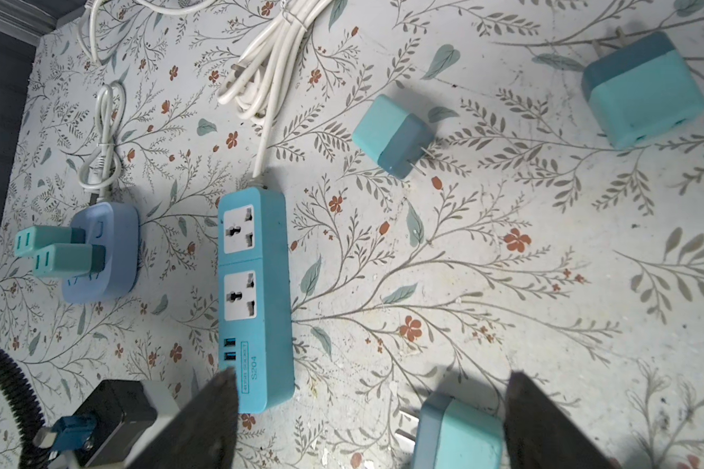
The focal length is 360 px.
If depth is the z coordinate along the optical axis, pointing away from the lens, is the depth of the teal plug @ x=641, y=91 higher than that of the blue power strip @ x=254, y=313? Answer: no
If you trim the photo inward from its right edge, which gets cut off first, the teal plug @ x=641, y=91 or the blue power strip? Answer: the teal plug
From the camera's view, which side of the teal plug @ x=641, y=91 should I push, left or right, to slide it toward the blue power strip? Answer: right
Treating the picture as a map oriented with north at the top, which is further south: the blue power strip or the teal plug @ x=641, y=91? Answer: the blue power strip
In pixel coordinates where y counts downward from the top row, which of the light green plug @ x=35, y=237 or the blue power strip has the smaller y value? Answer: the light green plug
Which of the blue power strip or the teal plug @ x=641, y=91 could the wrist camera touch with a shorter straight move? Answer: the teal plug
